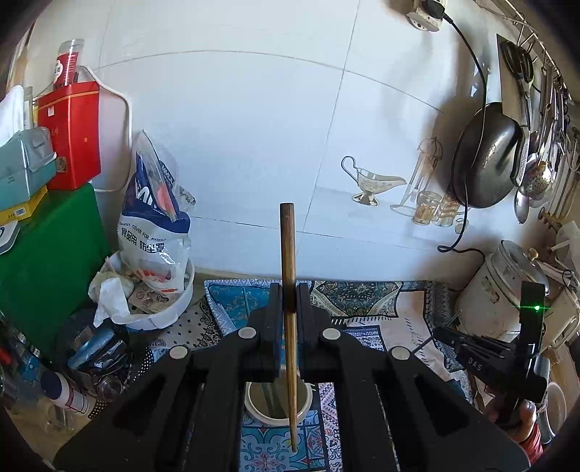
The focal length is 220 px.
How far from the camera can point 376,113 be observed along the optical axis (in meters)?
0.30

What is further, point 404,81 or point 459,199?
point 459,199

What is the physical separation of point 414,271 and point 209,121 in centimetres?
55.5

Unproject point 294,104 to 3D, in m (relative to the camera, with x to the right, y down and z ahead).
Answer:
(0.006, -0.192, 0.292)

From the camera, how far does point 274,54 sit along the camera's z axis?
24.5cm

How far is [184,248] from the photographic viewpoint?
31.7 centimetres

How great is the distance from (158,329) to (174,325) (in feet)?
0.12

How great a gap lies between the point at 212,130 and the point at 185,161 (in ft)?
0.23

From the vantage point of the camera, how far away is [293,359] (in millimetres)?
123

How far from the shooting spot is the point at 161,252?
0.29m

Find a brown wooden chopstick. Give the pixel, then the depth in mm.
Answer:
[288, 250], 122 mm

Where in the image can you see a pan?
(486, 163)

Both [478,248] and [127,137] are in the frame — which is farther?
[478,248]

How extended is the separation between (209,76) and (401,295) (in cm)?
63.6

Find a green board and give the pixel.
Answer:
[43, 261]

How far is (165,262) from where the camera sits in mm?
296

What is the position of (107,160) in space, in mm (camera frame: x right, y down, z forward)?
(-354, -142, 305)

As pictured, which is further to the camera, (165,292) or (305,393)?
(165,292)

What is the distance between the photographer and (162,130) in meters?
0.29

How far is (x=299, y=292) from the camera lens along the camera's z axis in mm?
110

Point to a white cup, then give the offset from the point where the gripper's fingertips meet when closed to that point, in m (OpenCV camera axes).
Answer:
(278, 408), offset (-0.018, 0.226, 0.126)
